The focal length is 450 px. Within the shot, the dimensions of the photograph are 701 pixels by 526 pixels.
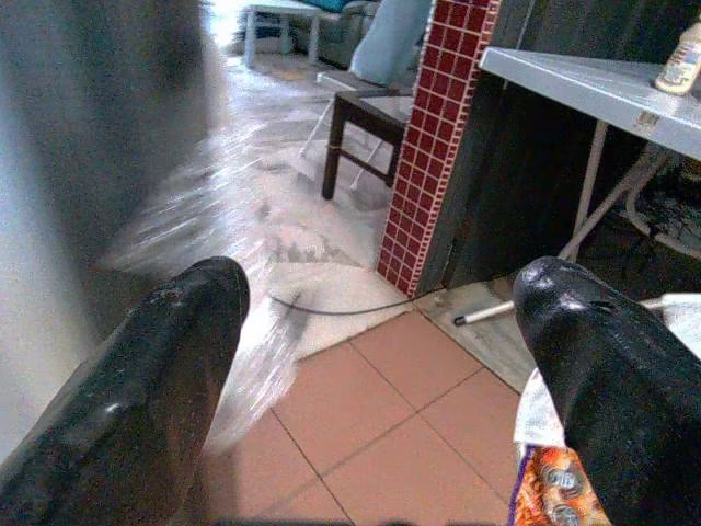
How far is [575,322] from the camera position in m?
0.079

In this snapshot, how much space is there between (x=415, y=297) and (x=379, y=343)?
0.710 feet

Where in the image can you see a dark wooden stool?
[366,132]

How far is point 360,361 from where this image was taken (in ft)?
3.546

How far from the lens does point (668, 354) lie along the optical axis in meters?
0.066

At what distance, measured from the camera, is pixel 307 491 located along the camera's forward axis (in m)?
0.841

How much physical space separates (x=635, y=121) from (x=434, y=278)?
68.8cm

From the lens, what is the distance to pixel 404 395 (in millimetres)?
1023

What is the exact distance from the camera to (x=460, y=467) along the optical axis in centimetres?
90.6

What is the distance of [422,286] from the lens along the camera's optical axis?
4.210 ft

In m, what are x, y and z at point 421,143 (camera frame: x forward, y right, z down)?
(1.099, 0.164, -0.291)

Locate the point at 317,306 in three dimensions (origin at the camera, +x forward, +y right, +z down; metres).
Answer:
(1.206, -0.100, 0.120)

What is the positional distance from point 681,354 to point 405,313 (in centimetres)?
118.2

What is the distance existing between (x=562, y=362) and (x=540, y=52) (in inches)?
43.56

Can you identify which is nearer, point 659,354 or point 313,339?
point 659,354

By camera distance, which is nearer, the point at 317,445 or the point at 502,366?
the point at 317,445

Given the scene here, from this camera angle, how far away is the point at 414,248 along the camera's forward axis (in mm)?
1215

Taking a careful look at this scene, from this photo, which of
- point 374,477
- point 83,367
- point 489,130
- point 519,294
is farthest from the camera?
point 489,130
